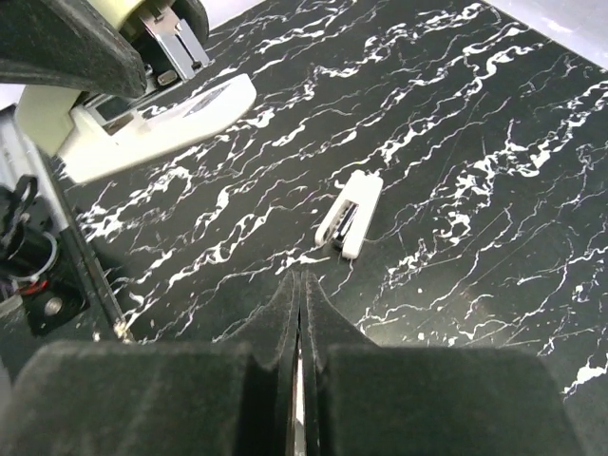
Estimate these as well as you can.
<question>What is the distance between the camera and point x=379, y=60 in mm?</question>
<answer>566 millimetres</answer>
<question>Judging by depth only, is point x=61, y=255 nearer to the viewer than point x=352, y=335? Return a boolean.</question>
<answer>False</answer>
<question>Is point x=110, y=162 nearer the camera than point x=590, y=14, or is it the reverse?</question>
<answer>Point x=110, y=162</answer>
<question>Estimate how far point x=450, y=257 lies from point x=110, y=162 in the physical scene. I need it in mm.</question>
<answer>367 millimetres</answer>
